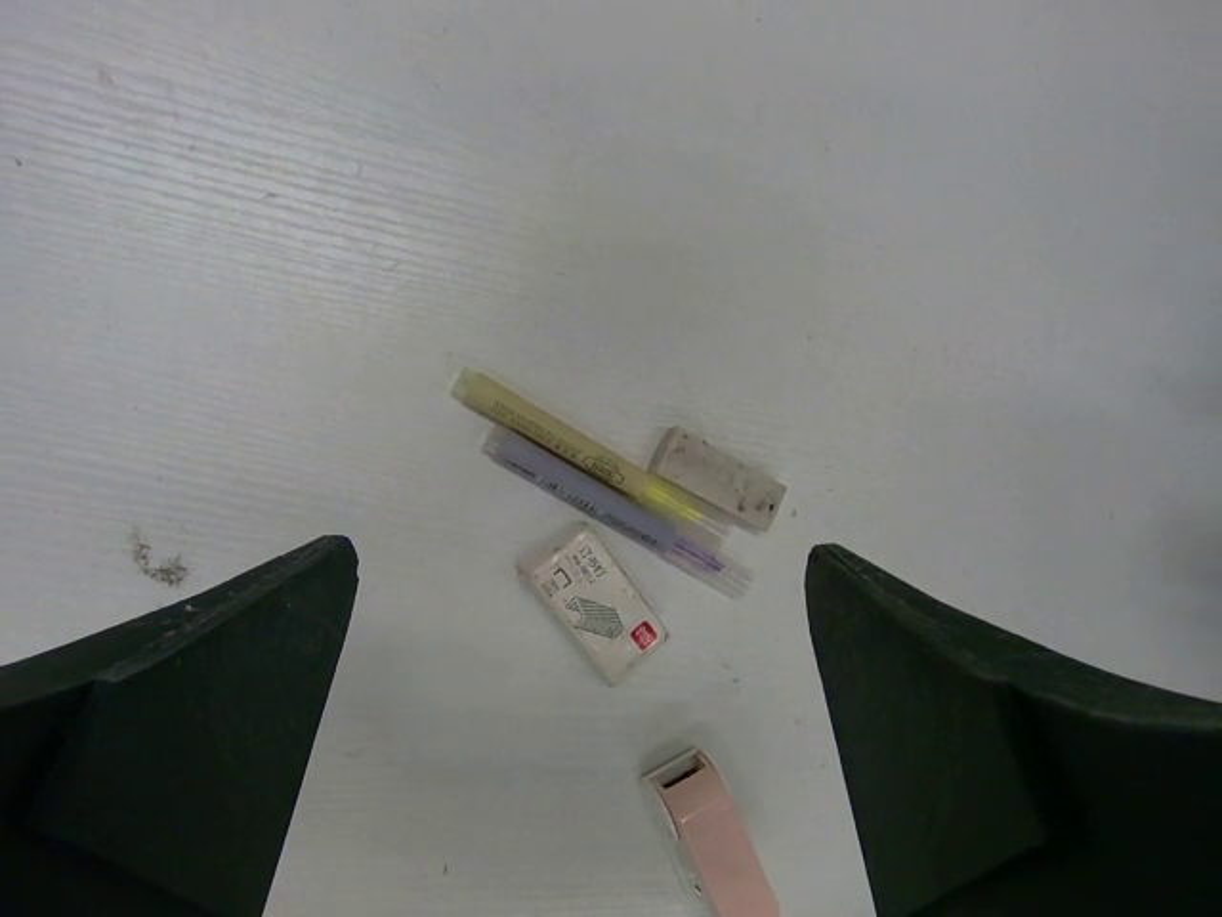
From this photo, how wide is the white labelled eraser seen at (575, 574)? About 3.0cm.
What is the maximum extent of the white labelled eraser seen at (575, 574)? About 5.5cm.
